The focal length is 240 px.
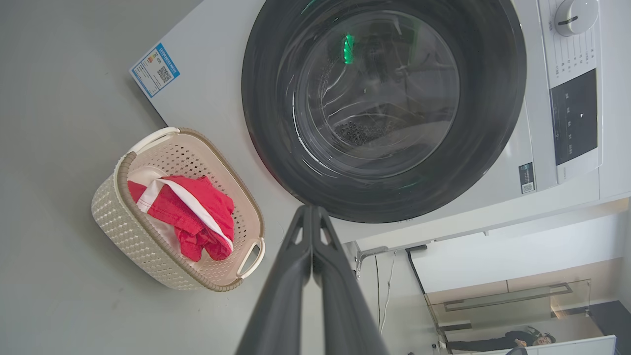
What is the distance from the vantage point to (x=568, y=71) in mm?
341

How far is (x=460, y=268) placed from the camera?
9.607 ft

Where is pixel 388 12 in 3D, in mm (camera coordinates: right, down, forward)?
(117, -259, 383)

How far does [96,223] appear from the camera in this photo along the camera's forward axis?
374mm

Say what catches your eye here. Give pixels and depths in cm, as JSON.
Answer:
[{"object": "white dial", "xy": [575, 15], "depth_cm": 30.0}, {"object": "dark control panel", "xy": [575, 116], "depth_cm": 36.6}]

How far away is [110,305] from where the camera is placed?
1.155ft

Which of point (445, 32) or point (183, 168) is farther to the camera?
point (183, 168)

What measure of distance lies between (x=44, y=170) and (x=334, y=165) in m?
0.475

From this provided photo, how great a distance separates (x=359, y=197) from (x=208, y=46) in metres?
0.409

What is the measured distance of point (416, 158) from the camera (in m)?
0.467

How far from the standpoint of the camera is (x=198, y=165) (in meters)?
0.498

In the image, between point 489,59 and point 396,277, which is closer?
point 489,59

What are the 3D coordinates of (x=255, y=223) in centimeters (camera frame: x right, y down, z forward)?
(-13.1, 11.1, 53.0)

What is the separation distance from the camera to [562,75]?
34.5cm

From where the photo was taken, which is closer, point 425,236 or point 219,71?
point 219,71

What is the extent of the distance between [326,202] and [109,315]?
0.393m

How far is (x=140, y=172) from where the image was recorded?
44.3 cm

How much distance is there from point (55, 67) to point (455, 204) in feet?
2.571
